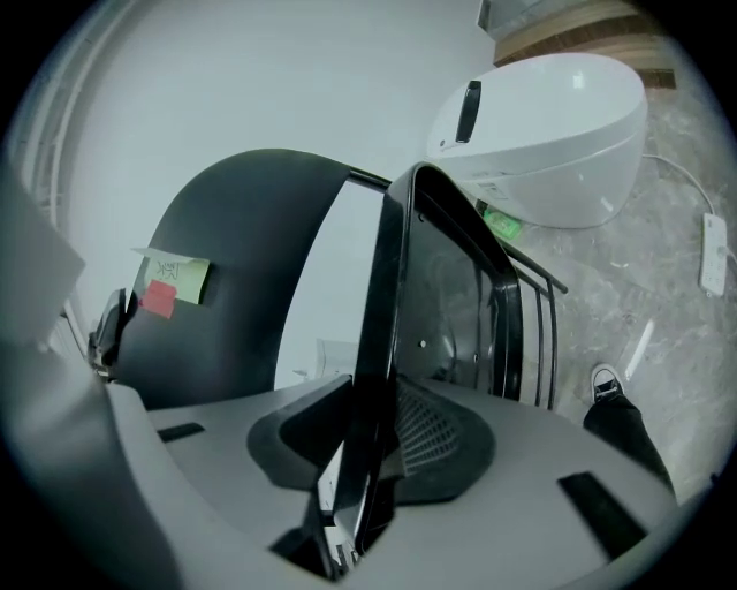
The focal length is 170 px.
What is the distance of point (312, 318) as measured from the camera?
2.613 ft

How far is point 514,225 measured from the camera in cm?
65.1

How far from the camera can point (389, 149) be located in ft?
2.02

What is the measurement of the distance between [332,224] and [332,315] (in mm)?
414

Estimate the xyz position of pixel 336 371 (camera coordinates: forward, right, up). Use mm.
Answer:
(502, -101, -249)

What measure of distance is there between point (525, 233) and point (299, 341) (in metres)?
1.20

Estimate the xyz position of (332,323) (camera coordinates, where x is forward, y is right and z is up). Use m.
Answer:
(0.834, -0.183, -0.159)

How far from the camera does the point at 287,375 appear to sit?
85.8cm

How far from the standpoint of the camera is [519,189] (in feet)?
1.23

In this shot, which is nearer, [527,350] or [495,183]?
[495,183]

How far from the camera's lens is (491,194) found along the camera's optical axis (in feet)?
1.59

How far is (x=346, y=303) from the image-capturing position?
0.82 metres

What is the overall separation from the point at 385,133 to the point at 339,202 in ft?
1.20

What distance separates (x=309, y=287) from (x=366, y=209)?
0.42m

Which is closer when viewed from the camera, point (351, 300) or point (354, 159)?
point (354, 159)

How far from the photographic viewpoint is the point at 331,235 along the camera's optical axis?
2.270 ft
